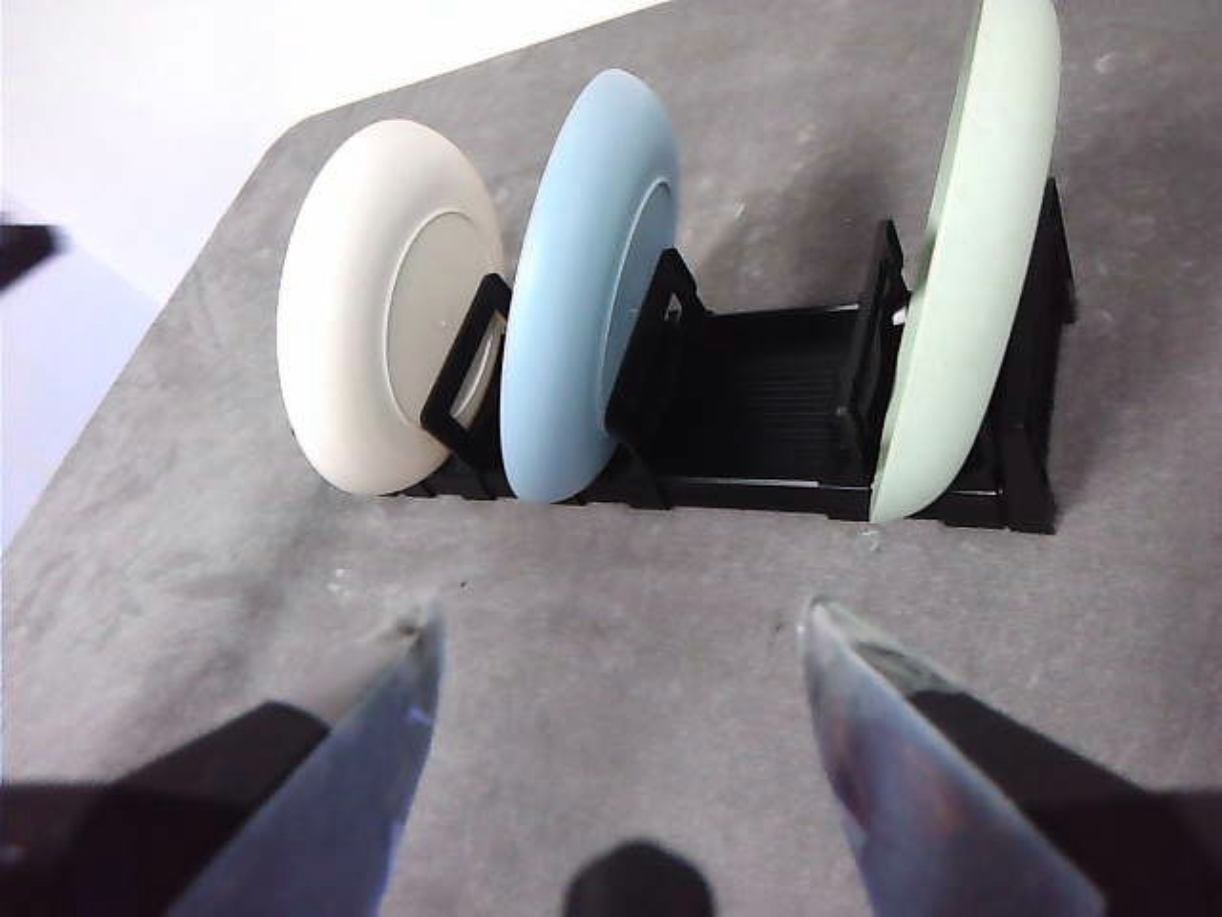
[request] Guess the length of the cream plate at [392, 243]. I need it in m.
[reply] 0.184
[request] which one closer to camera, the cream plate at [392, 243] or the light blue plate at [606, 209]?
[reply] light blue plate
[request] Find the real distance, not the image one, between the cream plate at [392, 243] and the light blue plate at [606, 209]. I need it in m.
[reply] 0.144
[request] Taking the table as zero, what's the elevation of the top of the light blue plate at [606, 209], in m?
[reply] 0.183
